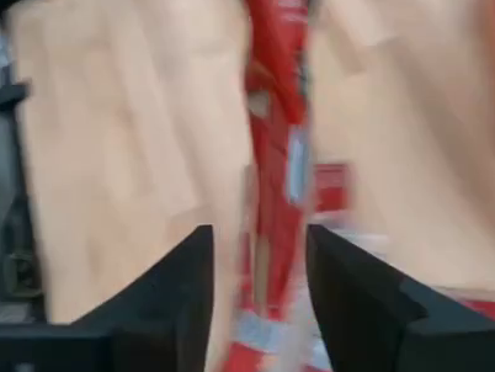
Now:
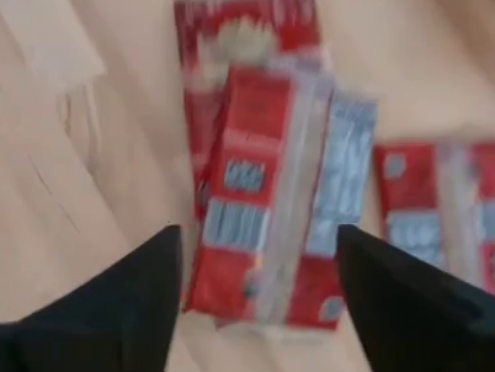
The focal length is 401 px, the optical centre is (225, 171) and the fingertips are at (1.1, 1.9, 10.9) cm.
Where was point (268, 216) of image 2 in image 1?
[279, 328]
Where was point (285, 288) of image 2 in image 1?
out of view
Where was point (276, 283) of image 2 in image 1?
out of view
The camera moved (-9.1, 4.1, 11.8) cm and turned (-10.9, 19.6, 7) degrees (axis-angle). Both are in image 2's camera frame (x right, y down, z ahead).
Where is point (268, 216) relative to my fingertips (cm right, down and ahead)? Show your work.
Same point in image 1: (279, 328)
Lens distortion: small
With the camera's turn undone = (279, 328) rotated by (10.9, -19.6, -7) degrees = (155, 246)
Shift in x = 155 - 268 = -113 px
Pixels from centre = 155 - 225 = -70 px
Depth = (focal length * move right - pixels from centre * move ahead) / shift = (401 * (-9.1) - (-70) * 11.8) / (-113) = (-3649.1 - (-826)) / (-113) = -2823.1 / (-113) = 25.0 cm
Right of the camera = (x - centre x) * depth / focal length = (268 - 225) * 25.0 / 401 = 2.7 cm
Down from the camera = (y - centre y) * depth / focal length = (216 - 171) * 25.0 / 401 = 2.8 cm
From the fingertips = (right, down, depth) - fingertips = (2.7, 2.8, 25.0) - (1.1, 1.9, 10.9) = (1.6, 0.9, 14.1) cm
Between the fingers? no
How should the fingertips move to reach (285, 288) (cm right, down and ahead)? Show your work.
Same point in image 1: out of view, so can't triangulate
Depth by eye: about 25.1 cm
Right of the camera = (x - centre x) * depth / focal length = (285 - 225) * 25.1 / 401 = 3.8 cm
Down from the camera = (y - centre y) * depth / focal length = (288 - 171) * 25.1 / 401 = 7.3 cm
From the fingertips = (right, down, depth) - fingertips = (3.8, 7.3, 25.1) - (1.1, 1.9, 10.9) = (2.7, 5.4, 14.2) cm
Between the fingers? no
